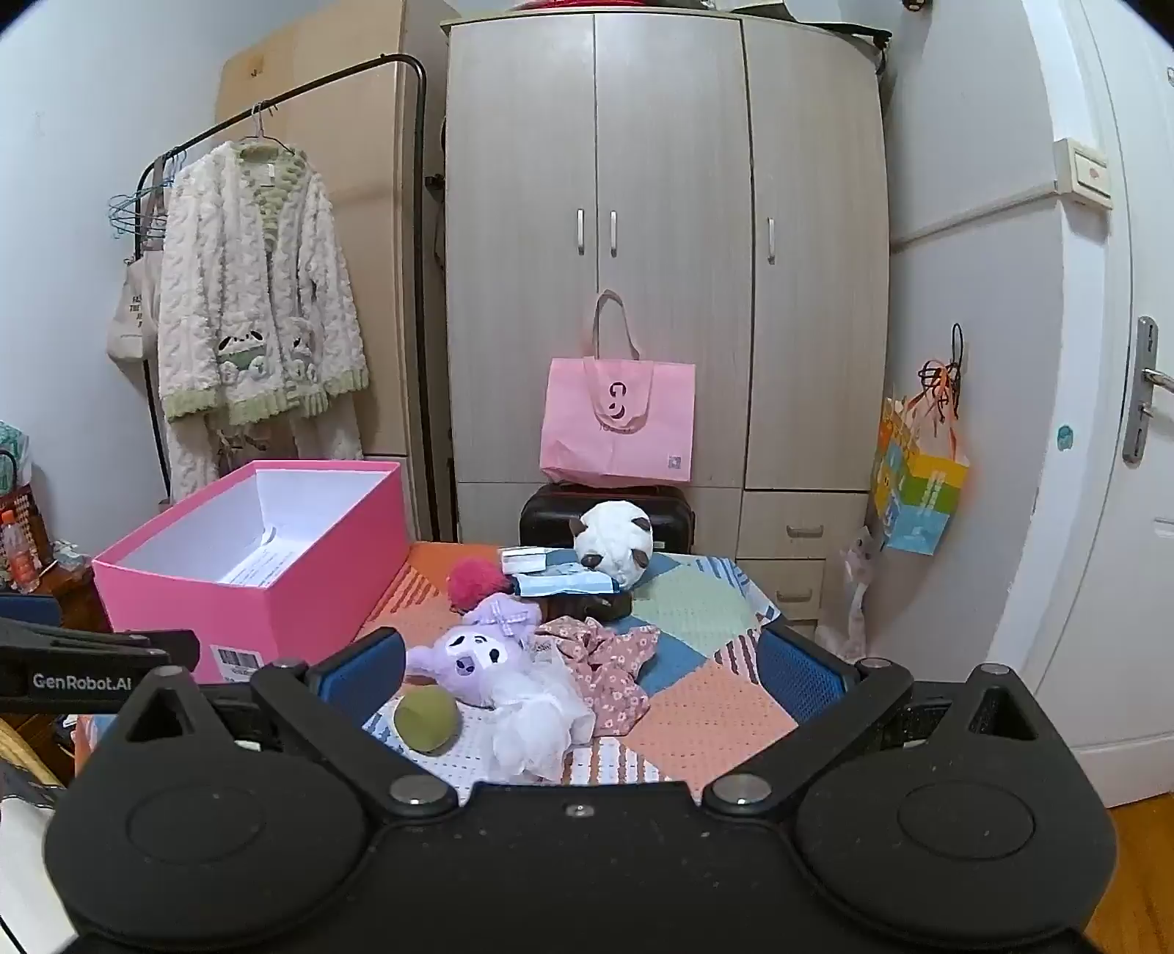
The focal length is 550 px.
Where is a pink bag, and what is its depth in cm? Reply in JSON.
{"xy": [617, 425], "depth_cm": 111.5}
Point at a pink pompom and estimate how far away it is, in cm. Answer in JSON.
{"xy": [475, 577], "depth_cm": 49.1}
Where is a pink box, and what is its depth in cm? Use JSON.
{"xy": [323, 538], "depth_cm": 38.7}
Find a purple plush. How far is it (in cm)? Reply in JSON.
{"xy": [467, 657], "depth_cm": 37.3}
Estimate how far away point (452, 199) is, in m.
1.08
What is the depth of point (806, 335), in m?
1.13
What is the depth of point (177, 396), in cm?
81.9
